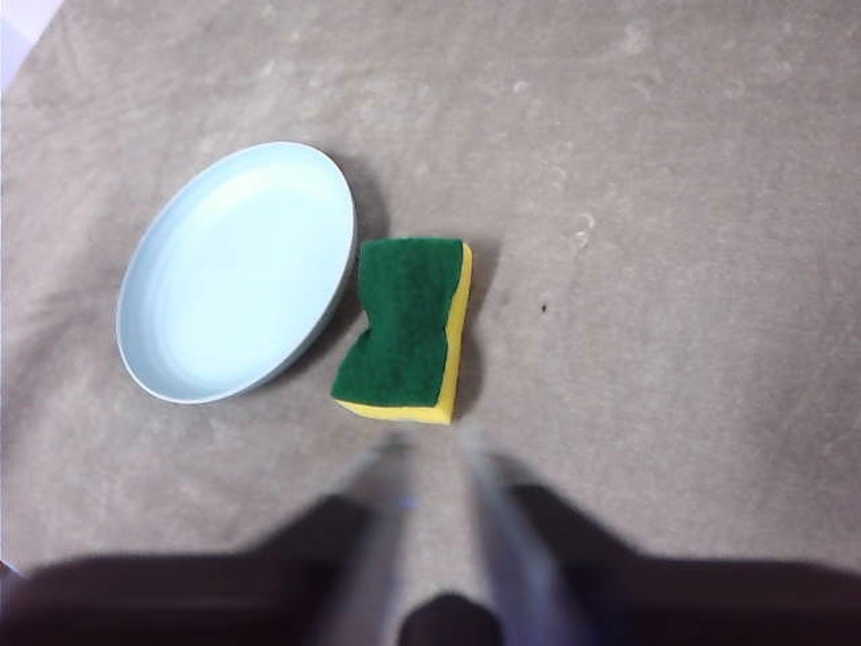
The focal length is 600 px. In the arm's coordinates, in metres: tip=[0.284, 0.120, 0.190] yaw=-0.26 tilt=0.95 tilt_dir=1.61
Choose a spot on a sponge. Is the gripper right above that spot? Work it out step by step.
Sponge: at (404, 325)
Where the gripper would land: (583, 560)
Error right in the picture: about -0.056 m
Error up in the picture: about 0.091 m
Picture right, in the arm's axes = (cos(yaw), sin(yaw)) = (cos(-0.26), sin(-0.26)) = (0.966, -0.257)
Picture up, in the arm's axes = (-sin(yaw), cos(yaw)) = (0.257, 0.966)
Move = error right * picture right + error up * picture up = -0.056 * (0.966, -0.257) + 0.091 * (0.257, 0.966) = (-0.031, 0.102) m
Target = tip + move = (0.284, 0.120) + (-0.031, 0.102) = (0.253, 0.222) m
Length of the move = sqrt((-0.031)^2 + 0.102^2) = 0.107 m
Lined up (within 0.02 m)? 0.107 >= 0.02, so no
